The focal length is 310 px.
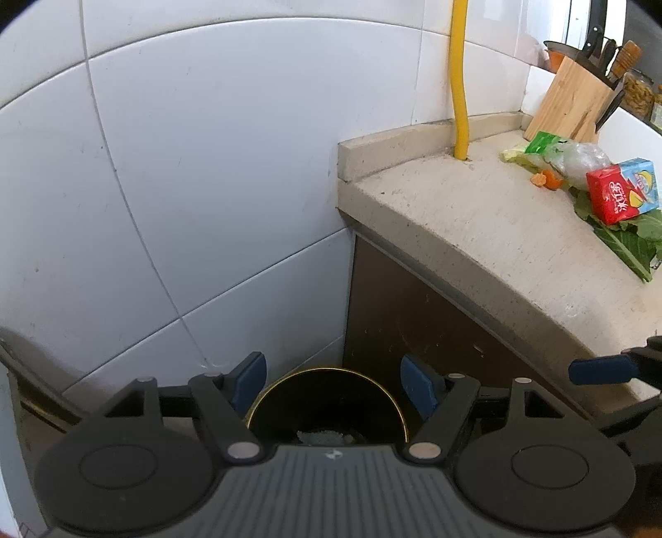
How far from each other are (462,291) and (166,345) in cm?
30.0

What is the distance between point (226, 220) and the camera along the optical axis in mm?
259

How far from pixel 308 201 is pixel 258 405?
28.8 centimetres

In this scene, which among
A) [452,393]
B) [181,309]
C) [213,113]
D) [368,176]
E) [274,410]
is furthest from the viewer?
[274,410]

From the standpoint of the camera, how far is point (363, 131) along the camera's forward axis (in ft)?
0.970

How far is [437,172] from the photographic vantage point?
332 millimetres

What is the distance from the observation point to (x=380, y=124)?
0.997 ft

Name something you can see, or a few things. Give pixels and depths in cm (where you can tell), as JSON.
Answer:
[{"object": "green label", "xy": [575, 155], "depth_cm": 28.5}, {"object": "white tiled wall", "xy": [186, 166], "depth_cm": 20.4}, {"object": "wooden knife block", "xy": [571, 99]}, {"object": "yellow pipe", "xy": [460, 83], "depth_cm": 30.7}]

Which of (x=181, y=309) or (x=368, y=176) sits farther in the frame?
(x=368, y=176)

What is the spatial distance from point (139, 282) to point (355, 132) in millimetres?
254

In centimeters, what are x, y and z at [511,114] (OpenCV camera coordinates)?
(38.0, -36.0, 49.8)

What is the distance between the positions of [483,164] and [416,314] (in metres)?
0.230

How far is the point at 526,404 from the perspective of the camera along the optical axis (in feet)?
0.259

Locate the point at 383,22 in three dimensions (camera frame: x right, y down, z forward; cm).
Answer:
(4.9, -25.2, 21.3)

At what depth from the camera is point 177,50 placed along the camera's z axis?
140 mm

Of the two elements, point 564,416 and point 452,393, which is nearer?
point 564,416

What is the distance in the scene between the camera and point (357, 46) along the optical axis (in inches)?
8.64

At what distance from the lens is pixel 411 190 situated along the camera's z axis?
29.8cm
